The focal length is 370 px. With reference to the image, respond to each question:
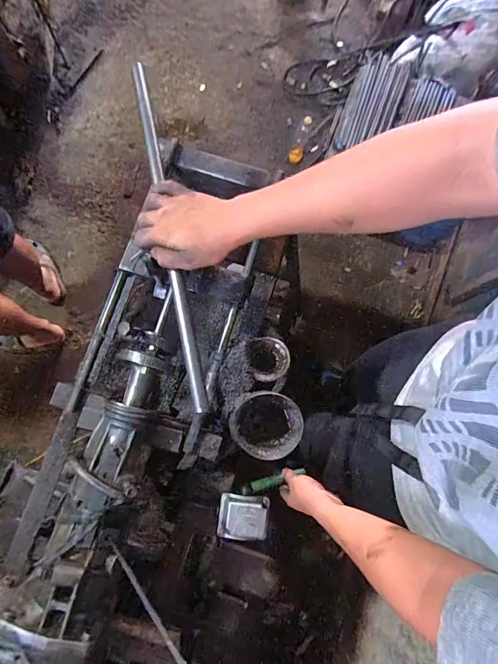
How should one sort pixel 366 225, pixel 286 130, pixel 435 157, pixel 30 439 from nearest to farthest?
pixel 435 157
pixel 366 225
pixel 30 439
pixel 286 130

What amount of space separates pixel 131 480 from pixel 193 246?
13.20 inches

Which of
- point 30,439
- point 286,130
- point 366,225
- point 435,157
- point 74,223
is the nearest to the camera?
point 435,157

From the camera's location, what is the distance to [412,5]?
1.67 m

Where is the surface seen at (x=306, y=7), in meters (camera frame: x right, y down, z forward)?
(0.236, -1.386, 1.688)

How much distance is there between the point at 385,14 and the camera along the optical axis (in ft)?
5.48

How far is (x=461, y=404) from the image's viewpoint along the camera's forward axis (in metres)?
0.35

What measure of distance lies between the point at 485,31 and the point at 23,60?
1.69 metres

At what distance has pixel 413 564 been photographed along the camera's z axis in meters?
0.37

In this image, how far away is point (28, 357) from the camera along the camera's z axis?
1.28m

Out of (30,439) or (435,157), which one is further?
(30,439)

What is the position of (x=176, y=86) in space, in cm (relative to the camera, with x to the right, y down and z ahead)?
(-30.5, -100.4, 157.1)

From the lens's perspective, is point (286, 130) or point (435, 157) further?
point (286, 130)

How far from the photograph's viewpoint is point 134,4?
66.02 inches

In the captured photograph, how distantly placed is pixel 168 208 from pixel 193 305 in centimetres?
20.8

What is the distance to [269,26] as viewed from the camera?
1.65m

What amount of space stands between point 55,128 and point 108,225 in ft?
1.60

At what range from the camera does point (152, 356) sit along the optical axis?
554 mm

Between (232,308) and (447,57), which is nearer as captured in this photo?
(232,308)

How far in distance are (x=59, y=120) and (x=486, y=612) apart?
6.233 ft

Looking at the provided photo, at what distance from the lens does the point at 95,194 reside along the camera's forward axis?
1464 millimetres

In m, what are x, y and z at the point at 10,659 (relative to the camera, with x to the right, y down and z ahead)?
(-0.293, 0.401, 0.421)

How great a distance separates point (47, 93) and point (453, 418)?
1.83 metres
